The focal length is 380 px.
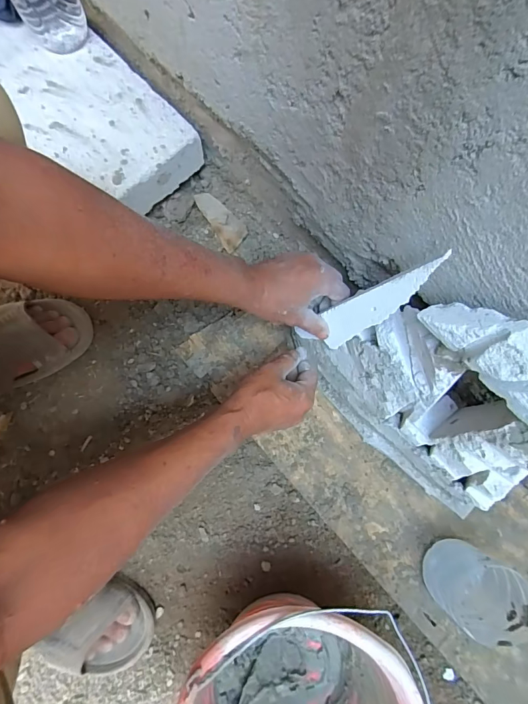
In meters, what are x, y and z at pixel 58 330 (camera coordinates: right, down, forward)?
(-0.296, -0.031, 0.547)

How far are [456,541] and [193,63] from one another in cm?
67.7

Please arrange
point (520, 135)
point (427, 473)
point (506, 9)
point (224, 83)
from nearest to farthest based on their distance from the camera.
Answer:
point (506, 9)
point (520, 135)
point (224, 83)
point (427, 473)

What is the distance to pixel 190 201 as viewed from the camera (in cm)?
63.9

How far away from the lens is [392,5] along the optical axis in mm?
230

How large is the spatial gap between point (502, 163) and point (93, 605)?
0.604 m

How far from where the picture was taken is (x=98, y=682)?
1.597 ft

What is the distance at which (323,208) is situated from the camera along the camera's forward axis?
17.51 inches

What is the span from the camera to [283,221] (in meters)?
0.601

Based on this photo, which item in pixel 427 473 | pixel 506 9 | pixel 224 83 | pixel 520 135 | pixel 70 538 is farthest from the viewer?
pixel 427 473

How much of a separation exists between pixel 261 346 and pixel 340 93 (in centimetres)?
33.7

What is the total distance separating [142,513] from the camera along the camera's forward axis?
1.007 ft

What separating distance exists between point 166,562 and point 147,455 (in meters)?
0.258

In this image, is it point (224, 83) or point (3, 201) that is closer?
point (3, 201)

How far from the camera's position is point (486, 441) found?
1.236ft

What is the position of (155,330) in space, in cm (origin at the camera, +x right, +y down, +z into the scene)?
(-16.5, -3.2, 57.5)

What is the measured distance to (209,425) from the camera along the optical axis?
0.375m

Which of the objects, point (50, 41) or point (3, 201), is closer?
point (3, 201)

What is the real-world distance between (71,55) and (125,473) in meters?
0.631

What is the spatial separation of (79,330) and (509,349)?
0.532 metres

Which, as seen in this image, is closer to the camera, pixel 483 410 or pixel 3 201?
pixel 3 201

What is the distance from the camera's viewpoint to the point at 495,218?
27.9 cm

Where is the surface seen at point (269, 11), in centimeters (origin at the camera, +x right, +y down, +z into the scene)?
(0.4, -27.2, 30.3)
